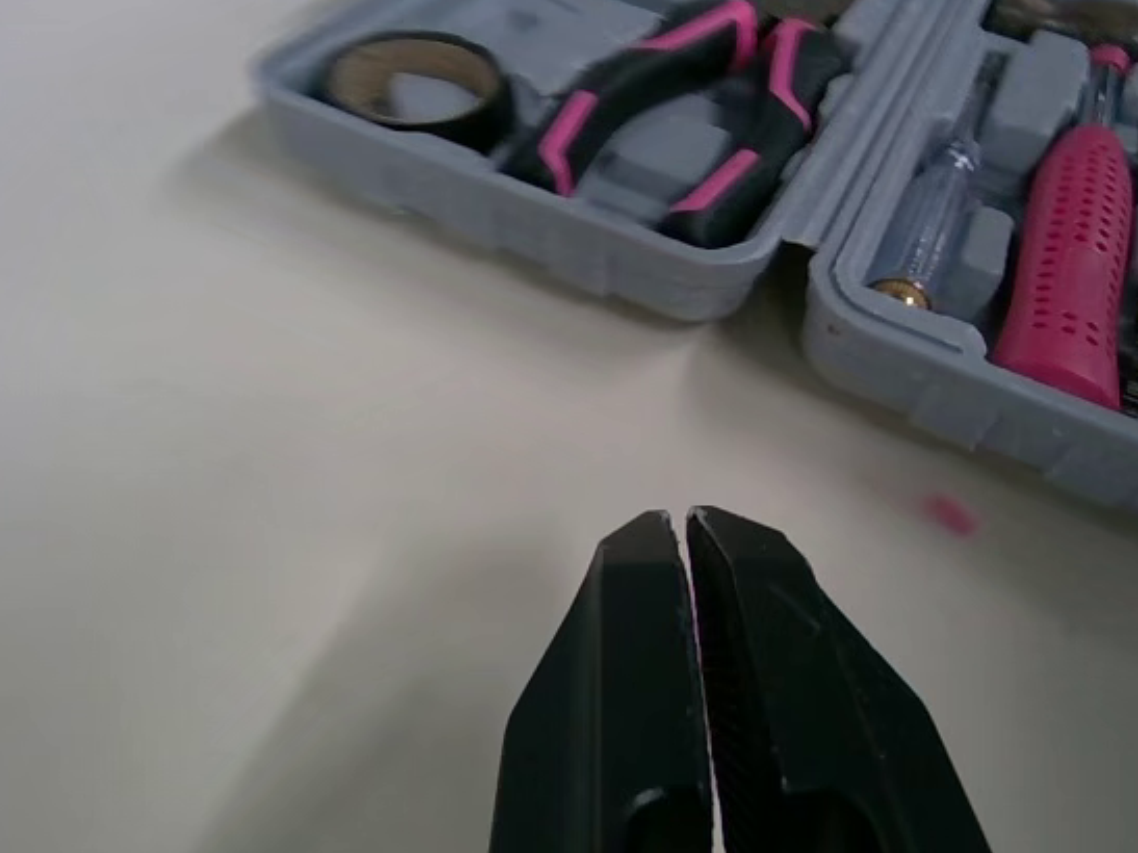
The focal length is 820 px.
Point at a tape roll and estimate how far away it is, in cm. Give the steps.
Pixel: (360, 80)
Edge pixels: (335, 58), (512, 105)
Apparent size = √((512 − 335)² + (105 − 58)²) = 183 px
Real size ≈ 3.9 cm
Depth = focal length × real size ÷ apparent size = 820 × 3.9 ÷ 183 = 17.5 cm
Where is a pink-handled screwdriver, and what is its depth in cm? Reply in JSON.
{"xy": [1057, 335], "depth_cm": 14.6}
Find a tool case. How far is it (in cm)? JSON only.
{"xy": [916, 34], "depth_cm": 21.3}
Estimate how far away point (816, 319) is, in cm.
14.6
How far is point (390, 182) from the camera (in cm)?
16.0
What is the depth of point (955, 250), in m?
0.17
